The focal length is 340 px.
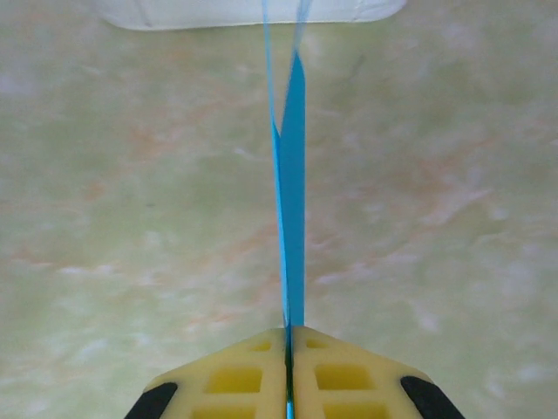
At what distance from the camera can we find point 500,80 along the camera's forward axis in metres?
0.26

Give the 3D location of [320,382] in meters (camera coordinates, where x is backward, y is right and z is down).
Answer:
(-0.071, 0.008, 0.036)

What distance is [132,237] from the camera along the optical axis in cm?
23.8

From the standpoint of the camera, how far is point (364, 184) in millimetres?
247

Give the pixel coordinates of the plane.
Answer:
[291,174]

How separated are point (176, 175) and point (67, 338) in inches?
5.24

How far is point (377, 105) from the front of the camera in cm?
25.5

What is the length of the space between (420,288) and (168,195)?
19.0 cm

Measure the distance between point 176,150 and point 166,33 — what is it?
0.09 m

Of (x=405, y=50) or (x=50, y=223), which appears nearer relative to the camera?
(x=50, y=223)

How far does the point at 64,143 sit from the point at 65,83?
1.84 inches

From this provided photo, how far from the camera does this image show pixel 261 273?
0.777 ft

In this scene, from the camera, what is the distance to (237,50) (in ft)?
0.85

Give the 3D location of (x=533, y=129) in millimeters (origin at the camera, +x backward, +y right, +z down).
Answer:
(-256, 192, -61)

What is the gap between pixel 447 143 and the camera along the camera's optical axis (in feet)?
0.83

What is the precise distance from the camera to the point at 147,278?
9.23 inches

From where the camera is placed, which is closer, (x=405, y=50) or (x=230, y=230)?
(x=230, y=230)
